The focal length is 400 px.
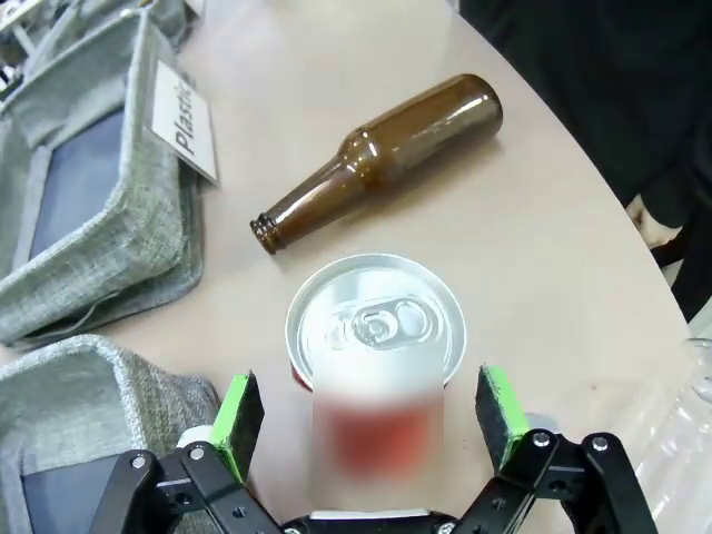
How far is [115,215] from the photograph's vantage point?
0.189 m

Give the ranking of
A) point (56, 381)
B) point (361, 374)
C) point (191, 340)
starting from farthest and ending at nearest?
1. point (191, 340)
2. point (56, 381)
3. point (361, 374)

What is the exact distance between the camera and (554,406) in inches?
8.10

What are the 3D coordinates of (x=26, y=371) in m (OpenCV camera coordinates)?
(-0.170, 0.049, 0.155)

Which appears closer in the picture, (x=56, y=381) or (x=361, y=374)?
(x=361, y=374)

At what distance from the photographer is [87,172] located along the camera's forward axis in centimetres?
33.3

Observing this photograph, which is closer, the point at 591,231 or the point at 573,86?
the point at 591,231

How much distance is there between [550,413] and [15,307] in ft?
1.133

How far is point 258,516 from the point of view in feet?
0.244

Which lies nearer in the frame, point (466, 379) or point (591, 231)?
point (466, 379)

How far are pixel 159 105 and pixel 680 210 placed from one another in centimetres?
50.9

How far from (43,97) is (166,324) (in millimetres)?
329

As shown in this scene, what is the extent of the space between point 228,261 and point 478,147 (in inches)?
8.17

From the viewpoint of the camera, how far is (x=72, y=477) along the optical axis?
204 millimetres

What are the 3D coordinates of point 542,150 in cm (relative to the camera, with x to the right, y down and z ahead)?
(14.9, -10.0, 29.0)

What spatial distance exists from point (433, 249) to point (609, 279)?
0.124m

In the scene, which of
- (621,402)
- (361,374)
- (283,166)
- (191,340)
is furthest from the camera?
(283,166)

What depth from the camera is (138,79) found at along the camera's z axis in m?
0.237

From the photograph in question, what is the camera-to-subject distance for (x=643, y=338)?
0.215m

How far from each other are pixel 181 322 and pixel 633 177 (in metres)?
0.446

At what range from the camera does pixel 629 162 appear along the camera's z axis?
0.344 m

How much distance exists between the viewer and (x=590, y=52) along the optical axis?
0.305 m

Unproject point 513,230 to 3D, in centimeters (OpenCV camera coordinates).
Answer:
(10.7, -3.1, 26.0)
